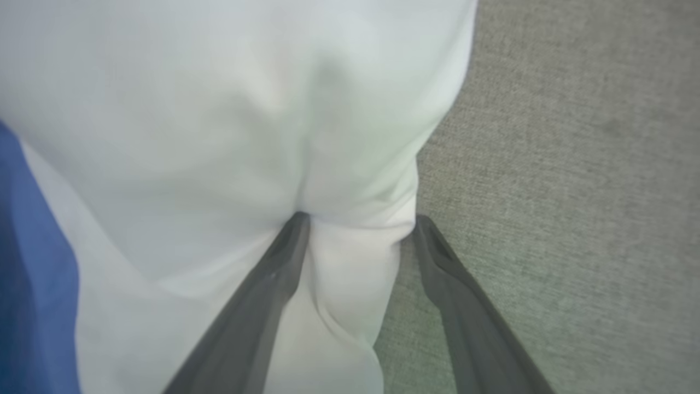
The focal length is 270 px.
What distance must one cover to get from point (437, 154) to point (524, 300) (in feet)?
0.210

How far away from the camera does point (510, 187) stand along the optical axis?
10.1cm

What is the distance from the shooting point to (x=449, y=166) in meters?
0.105

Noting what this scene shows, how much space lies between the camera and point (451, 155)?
0.105 meters

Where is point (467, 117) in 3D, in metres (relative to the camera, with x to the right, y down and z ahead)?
(0.045, -0.031, 0.104)

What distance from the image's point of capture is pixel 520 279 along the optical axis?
0.328ft

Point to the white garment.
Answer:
(219, 137)

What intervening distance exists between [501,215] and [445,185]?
0.077 feet

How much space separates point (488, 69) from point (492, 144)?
3.0 cm

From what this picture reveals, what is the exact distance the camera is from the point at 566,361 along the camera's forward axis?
9.6cm

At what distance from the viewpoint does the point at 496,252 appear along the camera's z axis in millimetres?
101

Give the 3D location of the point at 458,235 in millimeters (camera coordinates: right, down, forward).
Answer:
(41, 15, 103)

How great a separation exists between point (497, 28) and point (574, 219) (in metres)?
0.079

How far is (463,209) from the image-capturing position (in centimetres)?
10.4

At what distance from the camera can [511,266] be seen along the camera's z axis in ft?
0.330
